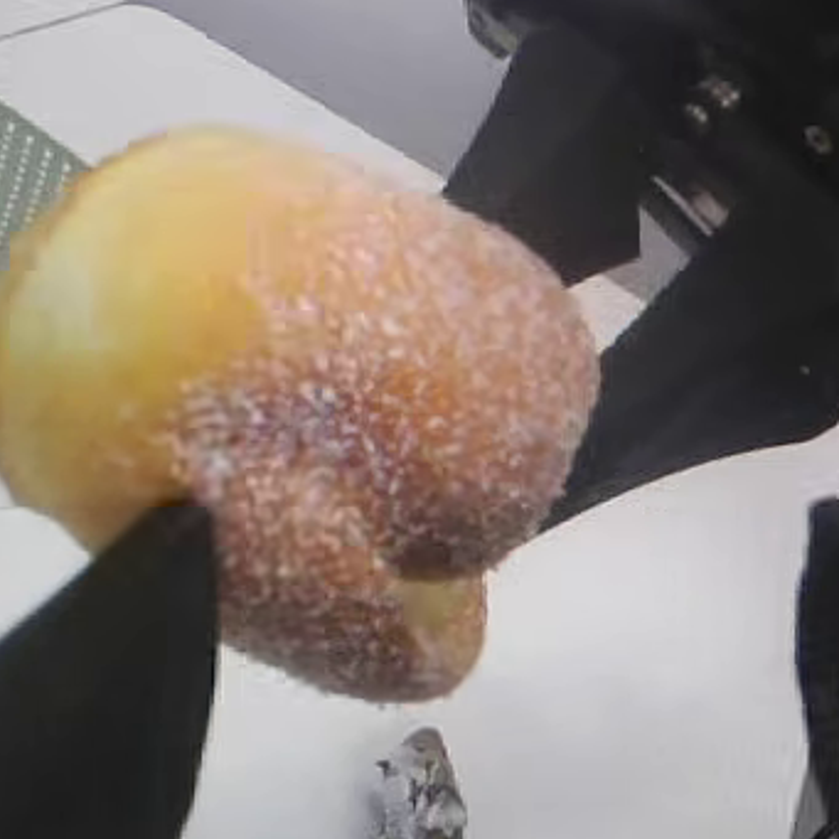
- tool-frame up/down offset to the bread at x=286, y=385: up: 19 millimeters
- the bread at x=286, y=385 left or right of hand: left
- the bread at x=286, y=385 along-axis offset from the jaw tips: 6 millimeters
